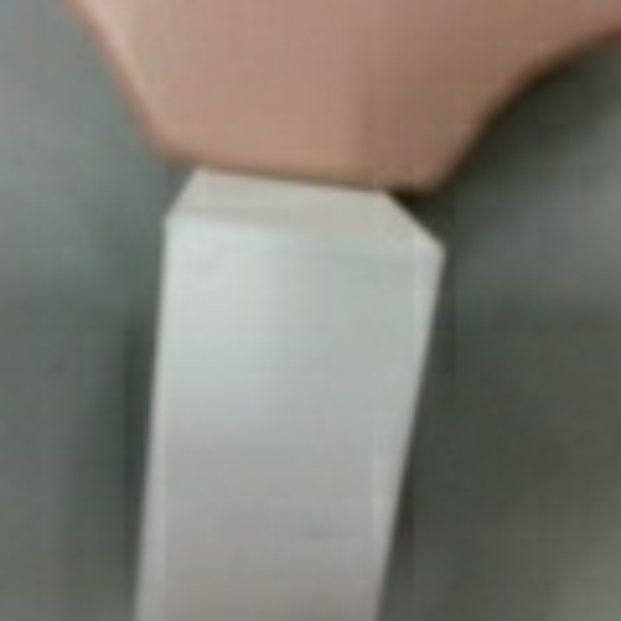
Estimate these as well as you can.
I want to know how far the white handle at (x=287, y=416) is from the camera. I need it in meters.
0.06
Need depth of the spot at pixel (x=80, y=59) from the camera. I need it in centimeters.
9
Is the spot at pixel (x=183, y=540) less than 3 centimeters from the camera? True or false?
False.
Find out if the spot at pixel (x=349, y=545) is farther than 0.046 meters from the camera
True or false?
True.
